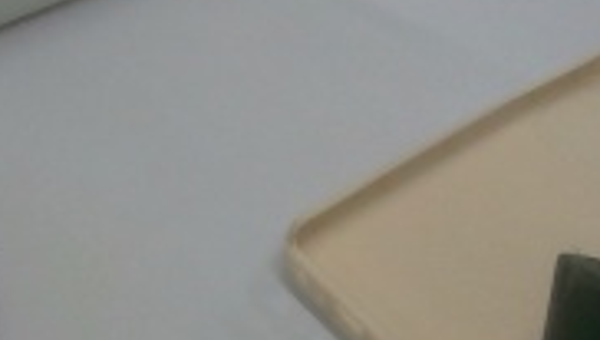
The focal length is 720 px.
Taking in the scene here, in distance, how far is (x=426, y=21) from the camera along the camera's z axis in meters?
0.34

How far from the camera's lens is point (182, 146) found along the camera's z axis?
282 mm

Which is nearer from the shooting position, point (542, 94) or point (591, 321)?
point (591, 321)

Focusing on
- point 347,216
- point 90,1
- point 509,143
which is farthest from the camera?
point 90,1

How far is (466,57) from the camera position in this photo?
321 mm

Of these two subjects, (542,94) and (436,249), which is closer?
(436,249)

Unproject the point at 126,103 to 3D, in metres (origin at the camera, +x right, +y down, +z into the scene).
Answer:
(-0.074, -0.028, 0.303)

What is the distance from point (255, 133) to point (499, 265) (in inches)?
4.15

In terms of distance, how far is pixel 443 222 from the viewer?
9.78 inches

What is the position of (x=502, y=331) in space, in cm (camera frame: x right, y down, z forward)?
(5.8, 4.8, 21.6)

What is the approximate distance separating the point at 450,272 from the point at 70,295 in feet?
0.40

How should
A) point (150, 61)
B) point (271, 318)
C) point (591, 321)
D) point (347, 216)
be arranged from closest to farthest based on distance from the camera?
point (591, 321), point (271, 318), point (347, 216), point (150, 61)

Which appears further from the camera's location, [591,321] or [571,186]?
[571,186]

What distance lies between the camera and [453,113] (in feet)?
0.96

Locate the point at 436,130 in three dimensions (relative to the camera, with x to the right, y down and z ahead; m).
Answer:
(0.051, -0.014, 0.286)

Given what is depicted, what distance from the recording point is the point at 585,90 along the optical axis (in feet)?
0.98

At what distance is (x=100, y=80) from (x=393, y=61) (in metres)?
0.13

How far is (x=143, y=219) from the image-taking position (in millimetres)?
253

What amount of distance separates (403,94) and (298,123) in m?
0.05

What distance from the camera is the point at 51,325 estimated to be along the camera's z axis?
0.22 meters

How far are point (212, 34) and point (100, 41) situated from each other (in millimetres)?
54

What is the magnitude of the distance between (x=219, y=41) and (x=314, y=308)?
0.16 metres

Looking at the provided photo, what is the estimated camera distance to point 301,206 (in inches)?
10.10
